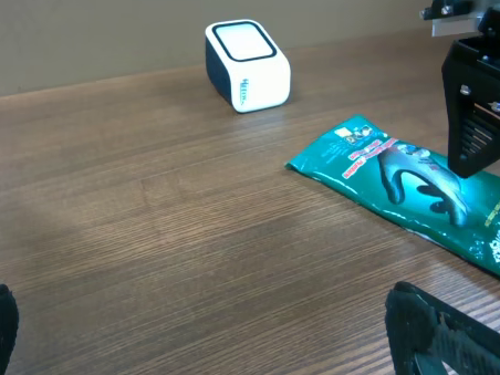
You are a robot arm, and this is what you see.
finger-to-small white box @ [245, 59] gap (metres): 0.419
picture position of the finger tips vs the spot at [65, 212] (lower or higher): lower
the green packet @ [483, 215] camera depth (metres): 0.309
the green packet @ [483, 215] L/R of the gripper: right
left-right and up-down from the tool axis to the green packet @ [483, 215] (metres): 0.244 right; 0.094 down
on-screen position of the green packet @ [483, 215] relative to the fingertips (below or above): above
